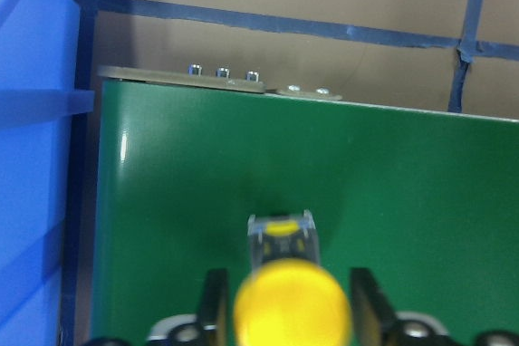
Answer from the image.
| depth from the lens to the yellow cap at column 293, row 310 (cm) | 14.8 |
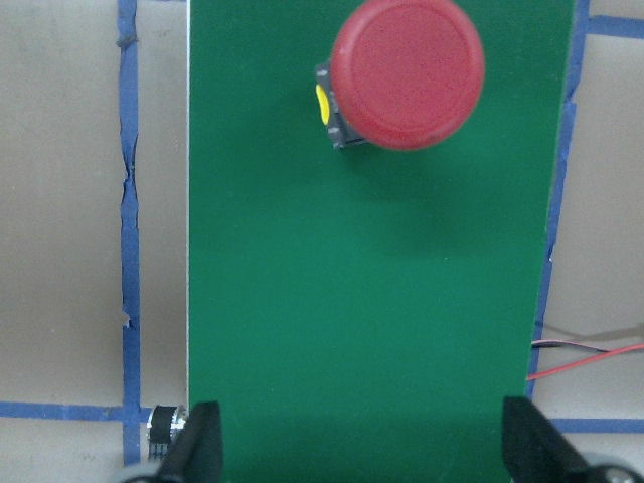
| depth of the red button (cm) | 13.2 |
